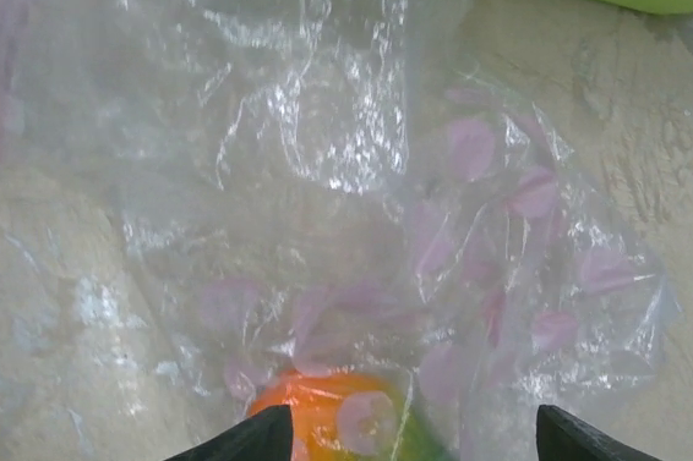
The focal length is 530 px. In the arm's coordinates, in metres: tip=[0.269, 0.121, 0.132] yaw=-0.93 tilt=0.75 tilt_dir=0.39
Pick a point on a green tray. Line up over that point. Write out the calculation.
Green tray: at (663, 3)
Where the gripper would land: (358, 348)
Error right in the image ~ 0.163 m
Error up in the image ~ 0.182 m
Image right, in the arm's axes = (cos(yaw), sin(yaw)) = (cos(-0.93), sin(-0.93)) = (0.598, -0.802)
Image up, in the arm's axes = (-sin(yaw), cos(yaw)) = (0.802, 0.598)
Move = error right * image right + error up * image up = 0.163 * (0.598, -0.802) + 0.182 * (0.802, 0.598) = (0.243, -0.022) m
Target = tip + move = (0.269, 0.121) + (0.243, -0.022) = (0.512, 0.099) m
Length of the move = sqrt(0.243**2 + (-0.022)**2) = 0.244 m
Lined up to begin with (within 0.02 m)? 0.244 >= 0.02, so no
